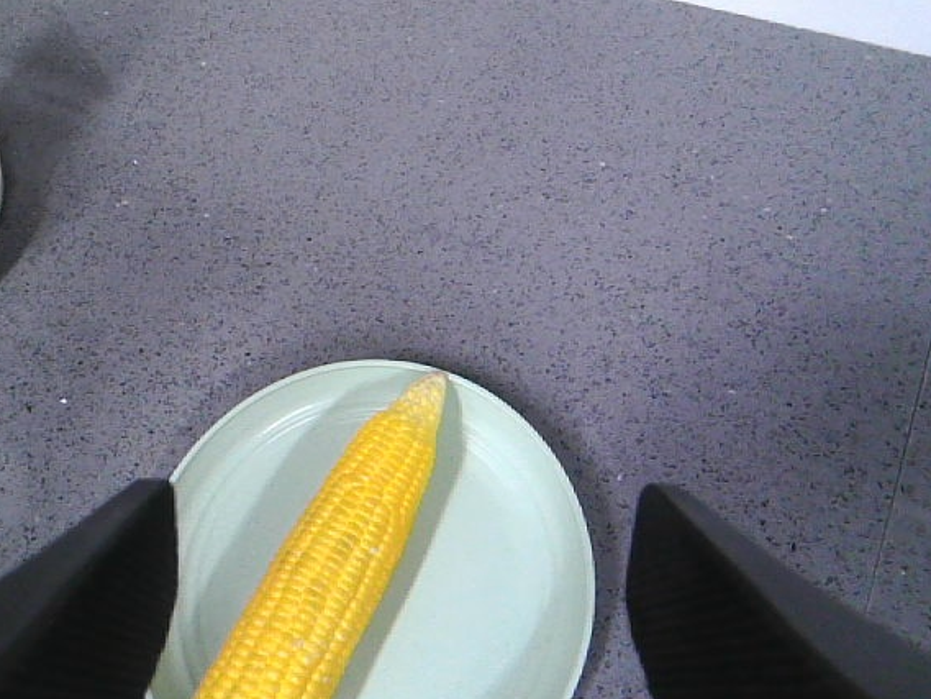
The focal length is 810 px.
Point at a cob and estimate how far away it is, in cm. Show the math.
Position in the image: (269, 685)
Endpoints: (284, 545), (382, 594)
Apparent size = sqrt((382 - 284)^2 + (594 - 545)^2) = 110 px
True size: about 4.5 cm
Distance = focal length * true size / apparent size = 810 * 4.5 / 110 = 33.1 cm
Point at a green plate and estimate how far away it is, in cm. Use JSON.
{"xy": [466, 667], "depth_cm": 34.4}
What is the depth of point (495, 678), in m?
0.34
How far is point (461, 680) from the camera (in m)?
0.34
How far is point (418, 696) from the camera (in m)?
0.34
